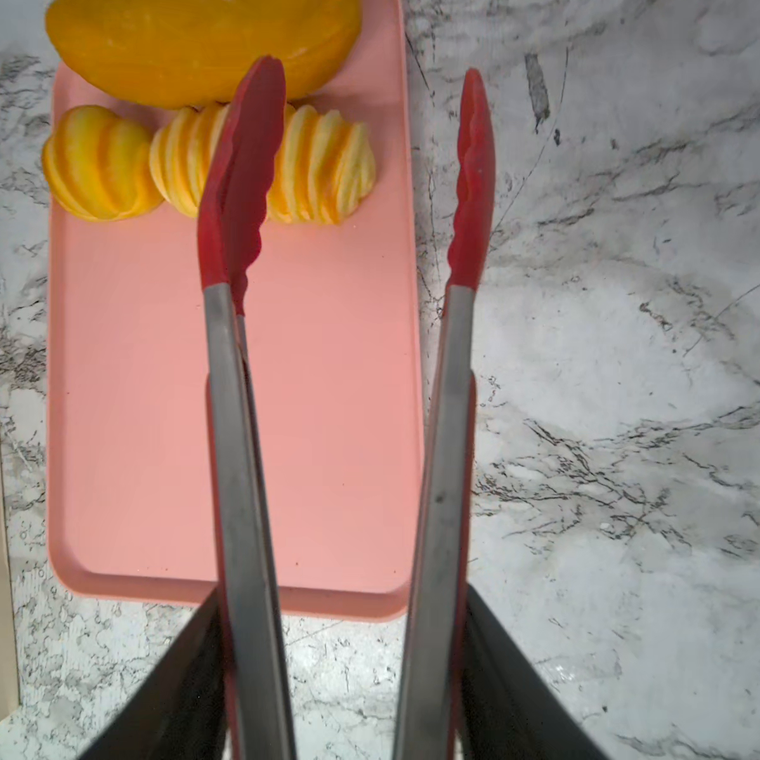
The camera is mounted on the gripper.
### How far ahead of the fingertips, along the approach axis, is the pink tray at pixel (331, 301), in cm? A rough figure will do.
around 20 centimetres

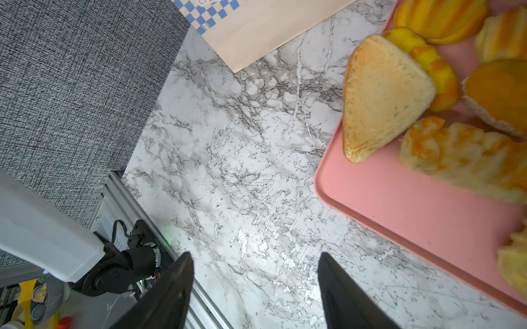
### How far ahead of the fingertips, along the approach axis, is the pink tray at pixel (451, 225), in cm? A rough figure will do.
around 9 centimetres

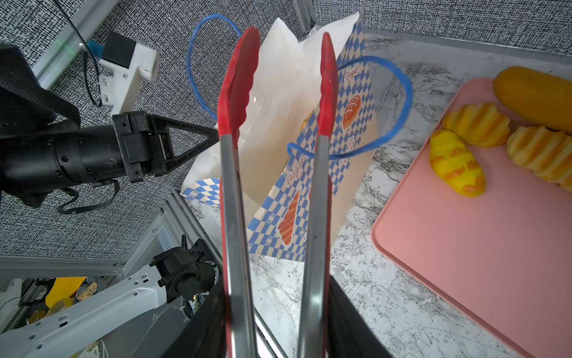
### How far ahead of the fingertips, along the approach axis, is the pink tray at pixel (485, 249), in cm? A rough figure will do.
around 16 centimetres

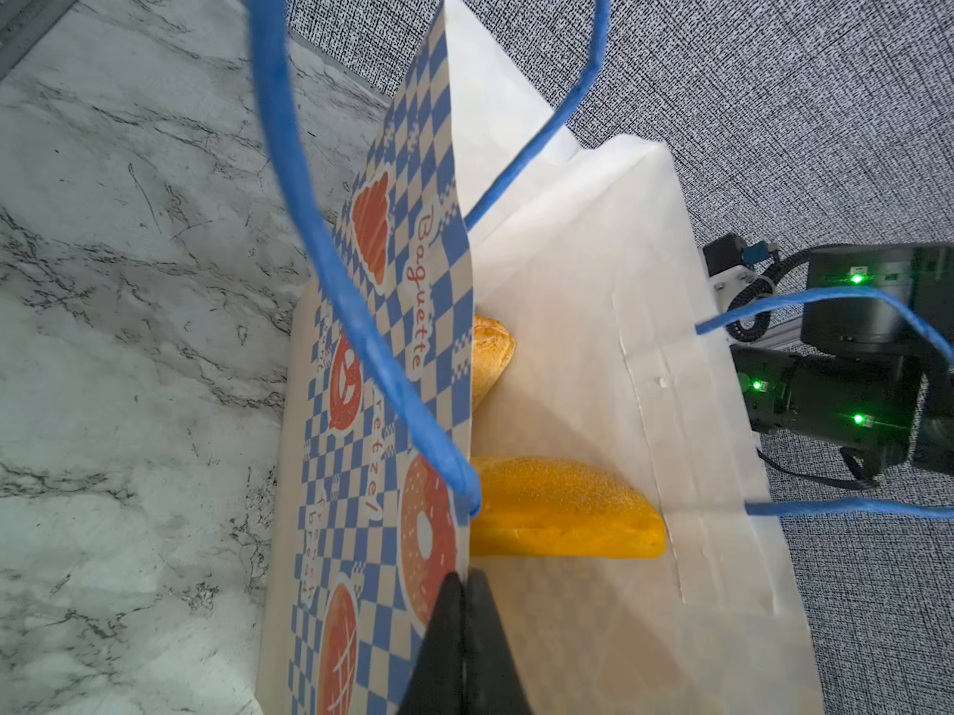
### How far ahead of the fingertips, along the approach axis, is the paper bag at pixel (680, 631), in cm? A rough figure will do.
around 4 centimetres

